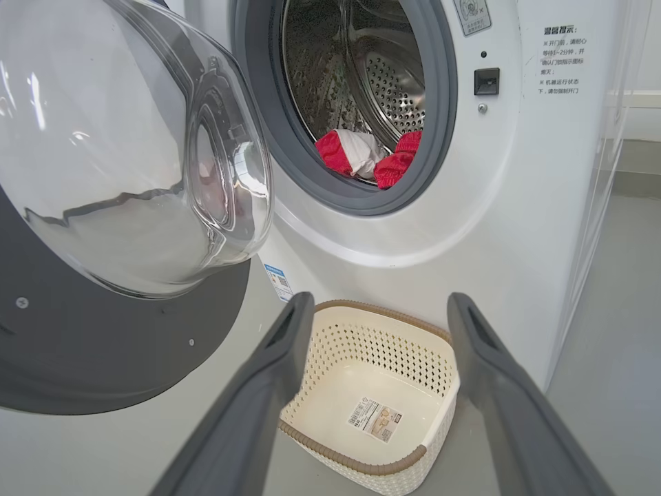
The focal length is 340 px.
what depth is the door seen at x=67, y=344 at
9.9 in
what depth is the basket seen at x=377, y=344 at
23.9 in
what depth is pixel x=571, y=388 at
19.7 in
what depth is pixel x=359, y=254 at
21.9 in
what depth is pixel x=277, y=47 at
21.3 in
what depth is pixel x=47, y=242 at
9.8 in
